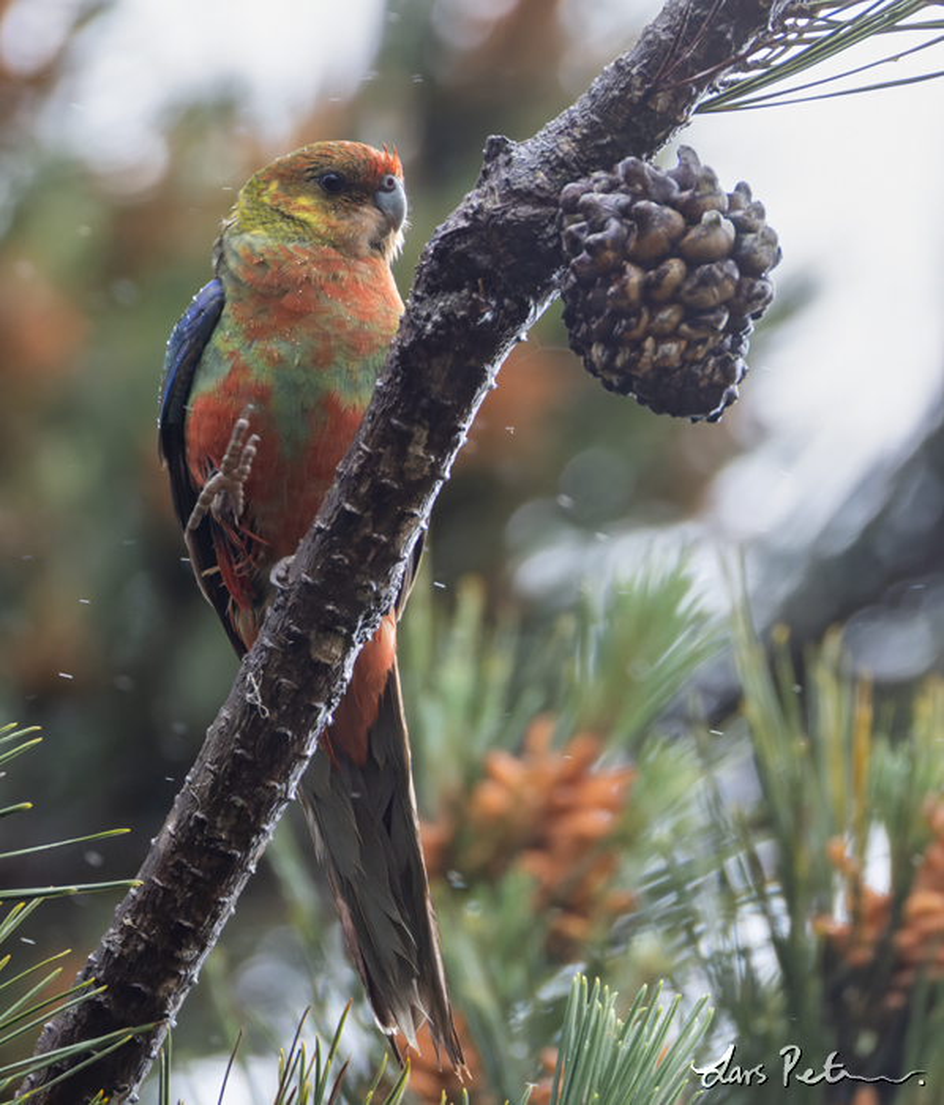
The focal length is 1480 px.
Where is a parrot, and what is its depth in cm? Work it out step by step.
Location: (265, 496)
Endpoints: (265, 168), (398, 1058)
Size in the image = √((398 − 265)² + (1058 − 168)²) = 900 px
Physical size ≈ 26.0 cm
Distance = focal length × physical size ÷ size in the image = 1480 × 26.0 ÷ 900 = 42.8 cm
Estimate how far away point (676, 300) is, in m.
0.276
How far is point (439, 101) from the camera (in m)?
0.553
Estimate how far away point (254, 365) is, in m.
0.424
